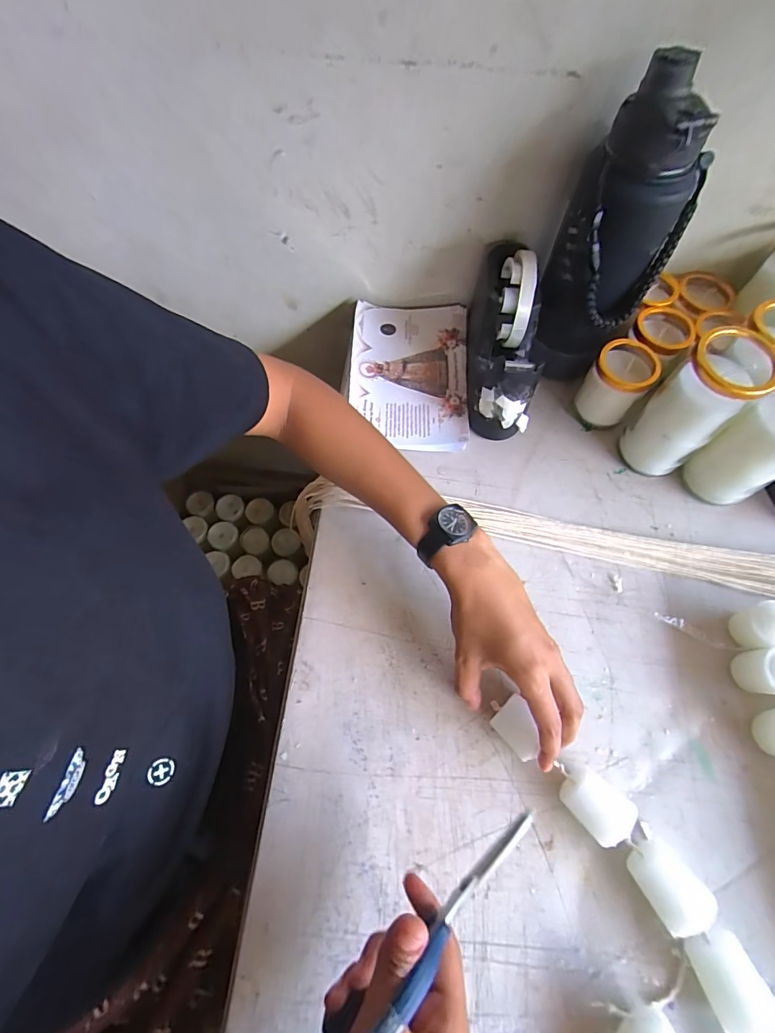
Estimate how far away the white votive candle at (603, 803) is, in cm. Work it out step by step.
Edge pixels: (566, 775), (630, 839)
Physical size ≈ 6.9 cm
Size in pixels = √((630 − 566)² + (839 − 775)²) = 91 px
Focal length ≈ 440 px
Distance from the camera = focal length × physical size / size in pixels = 440 × 6.9 / 91 = 33.4 cm
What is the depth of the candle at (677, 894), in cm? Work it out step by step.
Edge pixels: (640, 839), (704, 932)
Physical size ≈ 8.0 cm
Size in pixels = √((704 − 640)² + (932 − 839)²) = 113 px
Distance from the camera = focal length × physical size / size in pixels = 440 × 8.0 / 113 = 31.2 cm
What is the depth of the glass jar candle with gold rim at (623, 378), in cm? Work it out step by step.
Edge pixels: (646, 346), (580, 421)
Physical size ≈ 10.8 cm
Size in pixels = √((646 − 580)² + (421 − 346)²) = 100 px
Distance from the camera = focal length × physical size / size in pixels = 440 × 10.8 / 100 = 47.5 cm
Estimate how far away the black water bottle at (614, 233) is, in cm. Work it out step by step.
Edge pixels: (695, 49), (563, 380)
Physical size ≈ 33.4 cm
Size in pixels = √((695 − 563)² + (380 − 49)²) = 356 px
Distance from the camera = focal length × physical size / size in pixels = 440 × 33.4 / 356 = 41.3 cm
